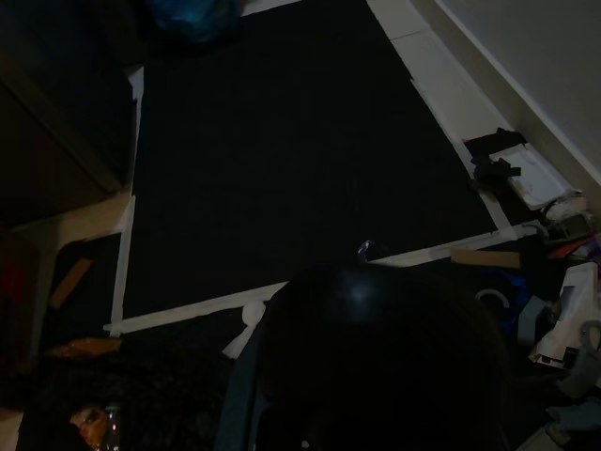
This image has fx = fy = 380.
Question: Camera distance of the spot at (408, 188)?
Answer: 945 mm

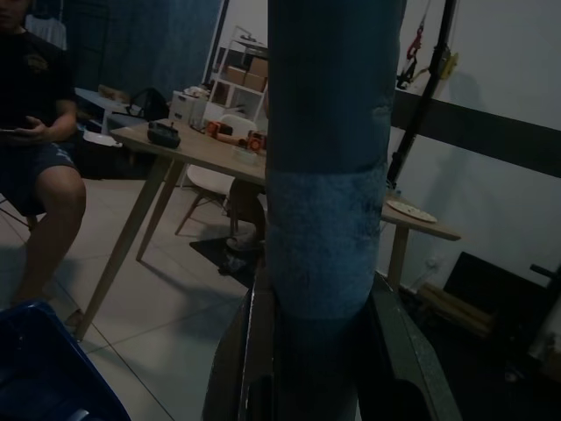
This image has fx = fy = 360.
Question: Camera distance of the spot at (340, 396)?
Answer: 86 mm

